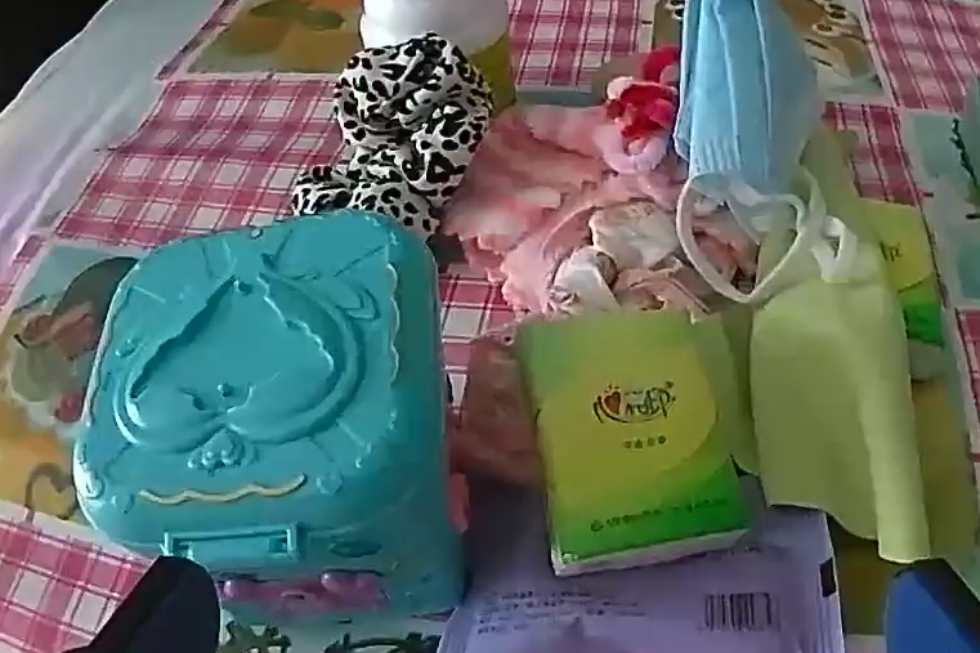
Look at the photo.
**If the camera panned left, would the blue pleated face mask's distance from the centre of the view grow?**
Yes

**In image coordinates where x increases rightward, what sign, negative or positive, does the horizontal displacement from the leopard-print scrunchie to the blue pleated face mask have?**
Positive

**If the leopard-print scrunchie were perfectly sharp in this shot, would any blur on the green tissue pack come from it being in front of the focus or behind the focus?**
In front of the focus

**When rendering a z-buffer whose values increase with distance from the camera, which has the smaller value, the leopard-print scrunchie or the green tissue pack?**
The green tissue pack

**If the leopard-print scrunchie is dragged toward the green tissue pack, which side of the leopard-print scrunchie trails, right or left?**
Left

